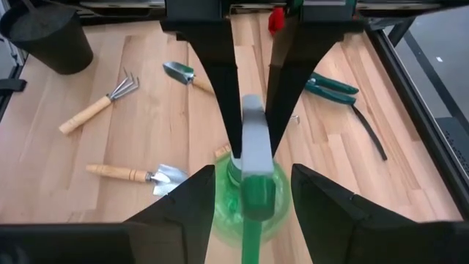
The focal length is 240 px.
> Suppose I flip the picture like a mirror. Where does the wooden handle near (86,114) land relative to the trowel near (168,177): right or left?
right
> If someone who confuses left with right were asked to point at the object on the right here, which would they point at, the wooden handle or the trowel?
the wooden handle
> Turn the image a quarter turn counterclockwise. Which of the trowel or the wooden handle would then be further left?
the wooden handle
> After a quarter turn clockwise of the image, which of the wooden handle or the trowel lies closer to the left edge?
the trowel
